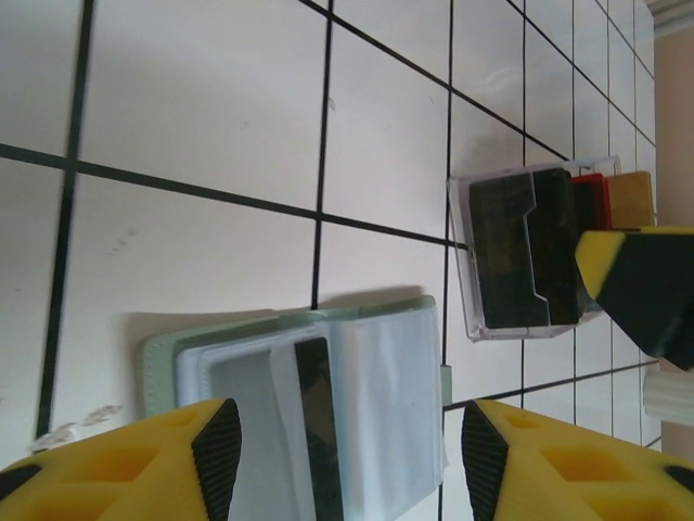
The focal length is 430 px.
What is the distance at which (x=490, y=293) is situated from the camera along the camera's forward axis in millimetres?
271

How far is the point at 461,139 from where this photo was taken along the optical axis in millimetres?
279

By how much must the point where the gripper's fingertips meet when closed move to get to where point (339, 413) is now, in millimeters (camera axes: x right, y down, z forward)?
(-4, 32, 96)

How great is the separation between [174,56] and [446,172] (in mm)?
168

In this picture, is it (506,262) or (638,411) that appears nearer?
(506,262)

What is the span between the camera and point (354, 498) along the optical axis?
0.191m

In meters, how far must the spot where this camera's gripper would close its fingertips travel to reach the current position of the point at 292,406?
0.091

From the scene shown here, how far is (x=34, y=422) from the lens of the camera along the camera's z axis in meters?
0.126

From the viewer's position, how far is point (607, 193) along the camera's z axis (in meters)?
0.272

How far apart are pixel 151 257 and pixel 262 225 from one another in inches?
1.85

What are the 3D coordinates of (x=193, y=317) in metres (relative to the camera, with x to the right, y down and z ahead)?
(-0.056, 0.020, 0.159)

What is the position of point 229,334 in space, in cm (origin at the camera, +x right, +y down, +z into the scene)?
(-4.5, 2.8, 16.7)

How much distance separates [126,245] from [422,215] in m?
0.160

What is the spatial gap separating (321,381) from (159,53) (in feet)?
0.467

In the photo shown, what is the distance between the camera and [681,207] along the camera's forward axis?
61.7 centimetres

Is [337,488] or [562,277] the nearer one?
[337,488]

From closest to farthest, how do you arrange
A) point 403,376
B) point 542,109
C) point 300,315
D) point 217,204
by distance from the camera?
1. point 217,204
2. point 300,315
3. point 403,376
4. point 542,109

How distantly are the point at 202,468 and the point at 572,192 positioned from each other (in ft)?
0.817

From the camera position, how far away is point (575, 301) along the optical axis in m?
0.250

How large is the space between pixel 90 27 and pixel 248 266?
97 mm

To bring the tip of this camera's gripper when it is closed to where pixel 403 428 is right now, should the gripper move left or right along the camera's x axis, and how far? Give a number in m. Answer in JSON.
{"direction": "right", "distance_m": 0.029}

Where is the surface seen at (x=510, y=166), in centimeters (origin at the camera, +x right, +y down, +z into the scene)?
(12.4, -7.2, 32.1)

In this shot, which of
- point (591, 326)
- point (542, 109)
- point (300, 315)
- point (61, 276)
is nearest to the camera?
point (61, 276)

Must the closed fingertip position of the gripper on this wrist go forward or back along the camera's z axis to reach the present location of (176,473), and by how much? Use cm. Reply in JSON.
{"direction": "back", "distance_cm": 3.0}

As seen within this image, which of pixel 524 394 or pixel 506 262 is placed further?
pixel 524 394

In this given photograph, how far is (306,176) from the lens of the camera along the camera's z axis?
19.6 cm

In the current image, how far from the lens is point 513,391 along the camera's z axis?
0.312 metres
